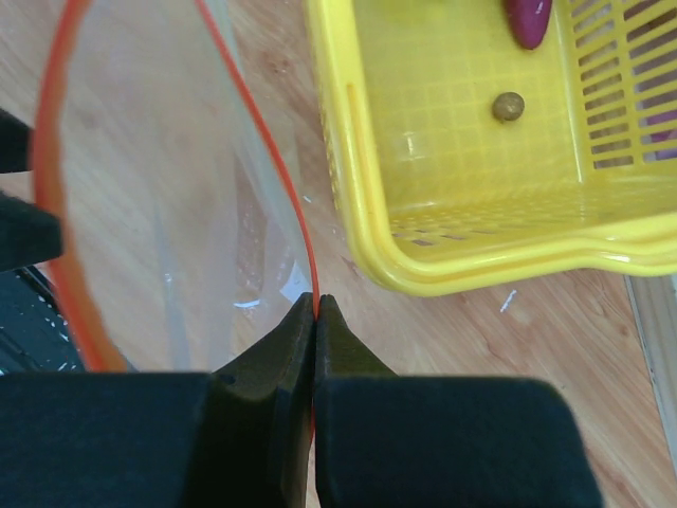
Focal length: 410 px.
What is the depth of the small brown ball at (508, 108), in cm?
36.6
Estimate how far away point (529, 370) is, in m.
0.408
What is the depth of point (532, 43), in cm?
38.2
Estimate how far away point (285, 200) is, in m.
0.373
